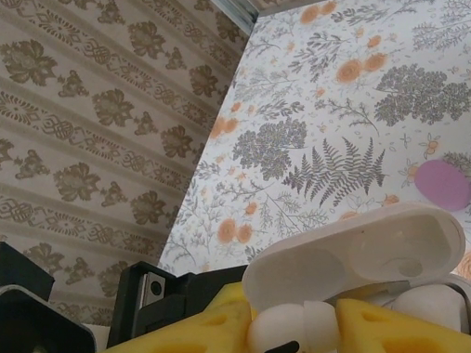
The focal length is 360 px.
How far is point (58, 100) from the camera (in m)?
0.570
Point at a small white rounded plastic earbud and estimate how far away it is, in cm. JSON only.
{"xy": [290, 333], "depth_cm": 8.3}
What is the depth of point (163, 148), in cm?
70.9
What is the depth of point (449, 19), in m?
0.463
